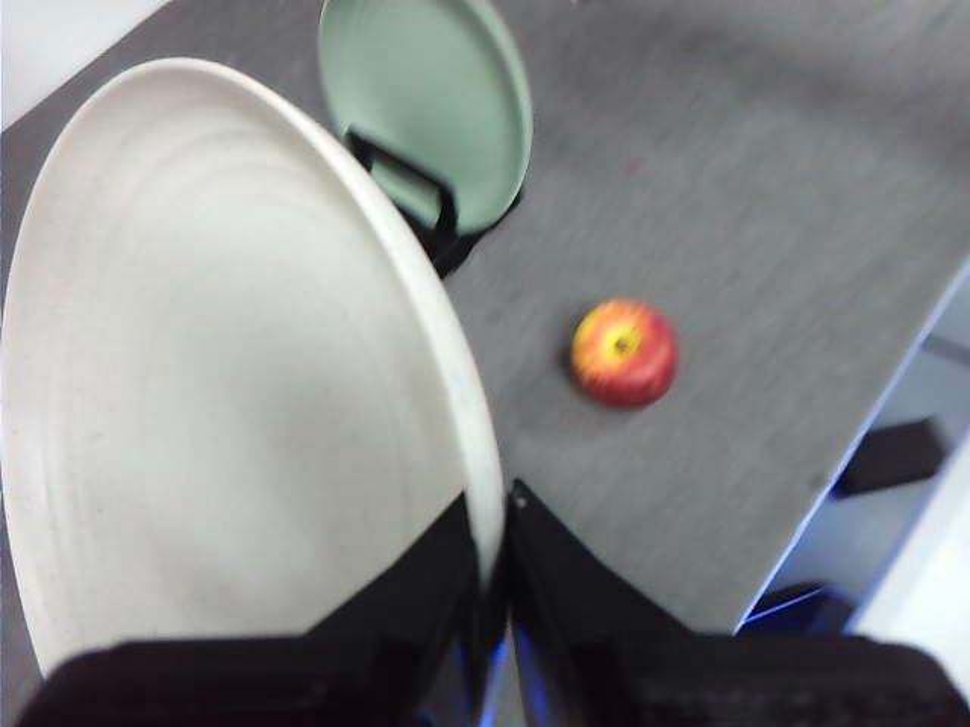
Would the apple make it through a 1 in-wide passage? no
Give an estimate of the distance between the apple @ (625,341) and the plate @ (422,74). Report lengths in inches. 9.9 in
